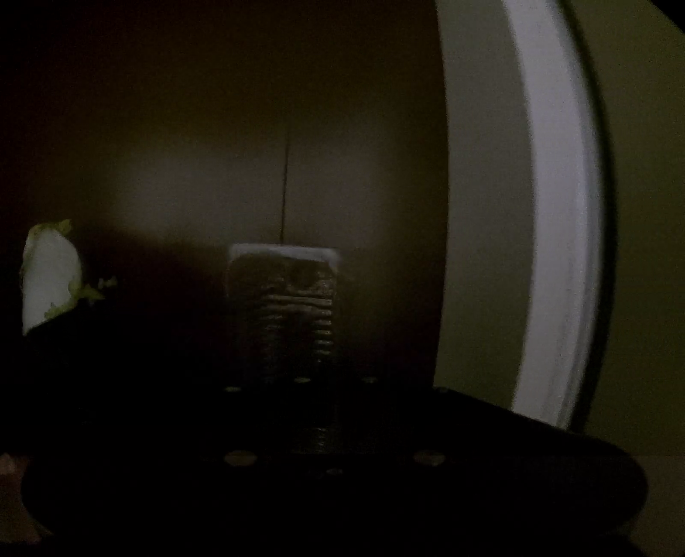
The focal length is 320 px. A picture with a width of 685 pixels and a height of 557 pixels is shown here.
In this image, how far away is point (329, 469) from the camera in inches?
2.13

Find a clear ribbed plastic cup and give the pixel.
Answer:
[285, 309]
